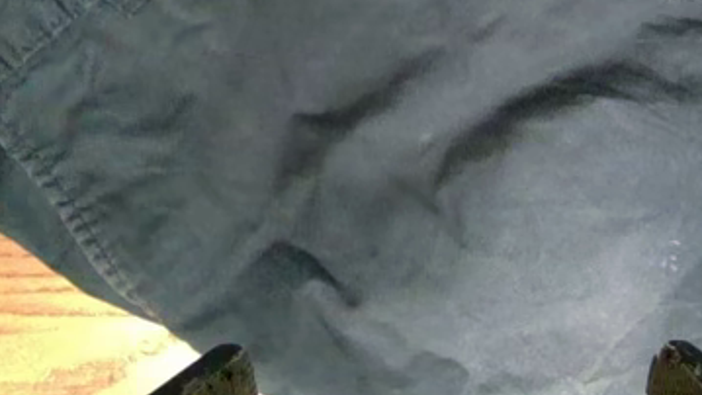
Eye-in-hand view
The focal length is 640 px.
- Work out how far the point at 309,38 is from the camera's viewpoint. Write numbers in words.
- Twenty-five centimetres
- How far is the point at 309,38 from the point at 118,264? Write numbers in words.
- Eleven centimetres
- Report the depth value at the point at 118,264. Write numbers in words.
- Twenty-six centimetres
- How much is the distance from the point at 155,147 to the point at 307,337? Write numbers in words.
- Ten centimetres
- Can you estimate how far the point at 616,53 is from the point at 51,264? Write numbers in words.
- Twenty-four centimetres
